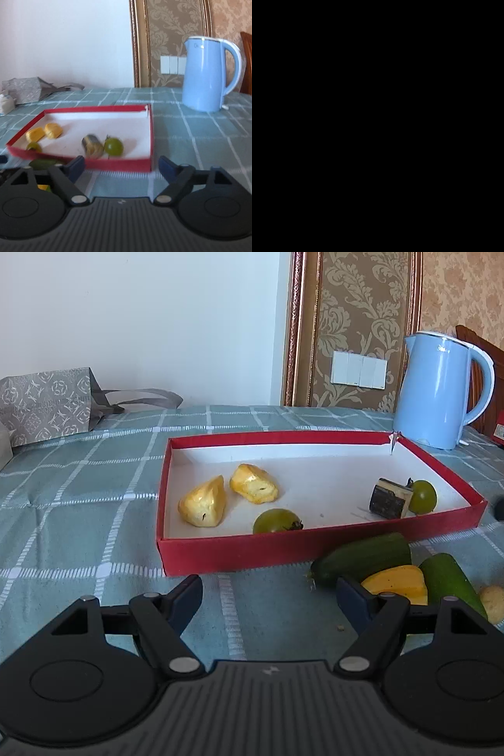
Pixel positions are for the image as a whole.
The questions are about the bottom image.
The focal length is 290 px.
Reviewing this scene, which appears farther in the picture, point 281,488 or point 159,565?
point 281,488

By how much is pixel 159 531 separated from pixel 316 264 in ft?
2.438

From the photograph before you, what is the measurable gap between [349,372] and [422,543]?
62.8 centimetres

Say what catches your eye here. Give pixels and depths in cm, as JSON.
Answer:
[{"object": "dark-skinned cut chunk", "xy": [390, 498], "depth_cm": 24.4}, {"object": "yellow wedge", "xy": [397, 583], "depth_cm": 15.9}, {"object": "checked tabletop", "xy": [80, 500], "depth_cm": 27.0}]

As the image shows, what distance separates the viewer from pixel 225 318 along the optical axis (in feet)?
2.153

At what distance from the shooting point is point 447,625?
0.065m

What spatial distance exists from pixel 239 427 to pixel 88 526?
0.306 meters

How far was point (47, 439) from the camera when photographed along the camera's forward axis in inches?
17.03

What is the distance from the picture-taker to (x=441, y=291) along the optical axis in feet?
2.064

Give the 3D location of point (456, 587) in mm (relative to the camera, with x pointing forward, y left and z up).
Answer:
(147, -131, -54)

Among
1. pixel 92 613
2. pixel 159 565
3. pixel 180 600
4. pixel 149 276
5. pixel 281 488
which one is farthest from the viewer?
pixel 149 276

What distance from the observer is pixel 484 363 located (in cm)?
39.2

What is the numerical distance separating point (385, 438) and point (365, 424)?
0.184 meters

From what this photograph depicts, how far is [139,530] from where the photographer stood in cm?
23.4

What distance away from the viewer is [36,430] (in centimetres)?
40.3

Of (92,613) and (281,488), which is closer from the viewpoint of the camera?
(92,613)

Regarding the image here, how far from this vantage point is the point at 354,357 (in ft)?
2.238

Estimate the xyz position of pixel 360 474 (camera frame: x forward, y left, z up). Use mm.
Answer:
(334, -131, 36)
